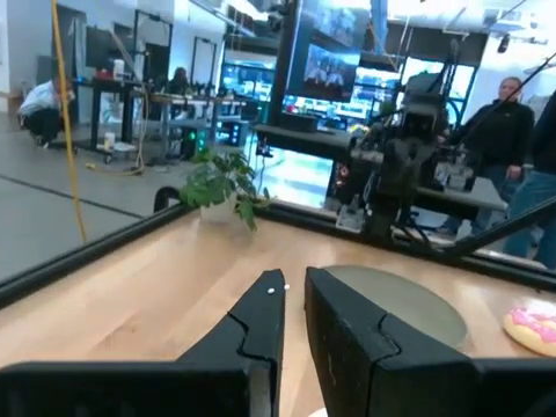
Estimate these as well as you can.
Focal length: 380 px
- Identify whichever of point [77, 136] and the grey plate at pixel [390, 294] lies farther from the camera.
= point [77, 136]
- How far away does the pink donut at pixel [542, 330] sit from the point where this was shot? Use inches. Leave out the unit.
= 18.6
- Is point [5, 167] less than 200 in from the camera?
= yes
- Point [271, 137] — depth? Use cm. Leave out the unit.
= 127.2
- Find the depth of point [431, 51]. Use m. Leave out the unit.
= 4.171
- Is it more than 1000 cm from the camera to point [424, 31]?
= no
